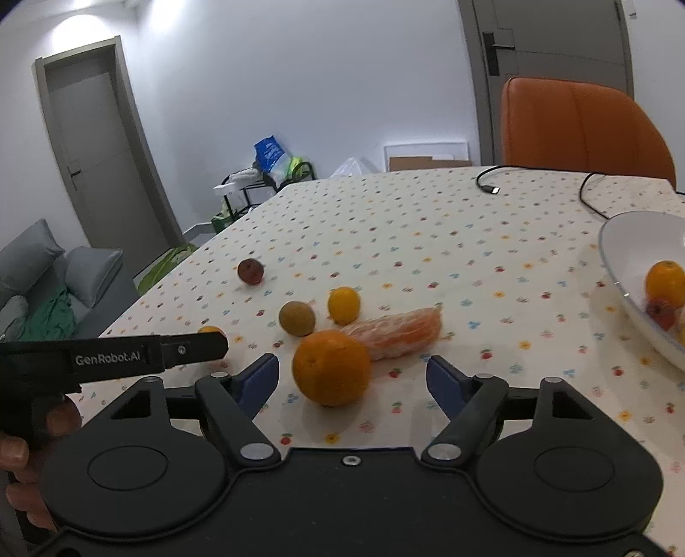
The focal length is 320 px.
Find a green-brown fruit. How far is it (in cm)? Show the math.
Pixel: (296, 318)
Opposite edges: (278, 319), (316, 319)
Size in pixels = 316 − 278 = 38 px
Physical size ≈ 2.7 cm
Depth = focal length × physical size ÷ size in pixels = 320 × 2.7 ÷ 38 = 22.7 cm
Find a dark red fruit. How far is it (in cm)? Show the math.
Pixel: (251, 271)
Opposite edges: (249, 285), (251, 258)
Size in pixels = √((251 − 249)² + (285 − 258)²) = 27 px
Physical size ≈ 2.5 cm
Depth = focal length × physical size ÷ size in pixels = 320 × 2.5 ÷ 27 = 29.6 cm
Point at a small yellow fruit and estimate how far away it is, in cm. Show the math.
Pixel: (343, 304)
Opposite edges: (327, 306), (361, 306)
Size in pixels = 361 − 327 = 34 px
Physical size ≈ 2.4 cm
Depth = focal length × physical size ÷ size in pixels = 320 × 2.4 ÷ 34 = 22.6 cm
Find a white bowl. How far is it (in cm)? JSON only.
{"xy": [608, 253], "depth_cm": 17.4}
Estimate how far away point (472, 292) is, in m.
0.227
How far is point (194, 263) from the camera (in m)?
0.377
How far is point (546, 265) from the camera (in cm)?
23.0
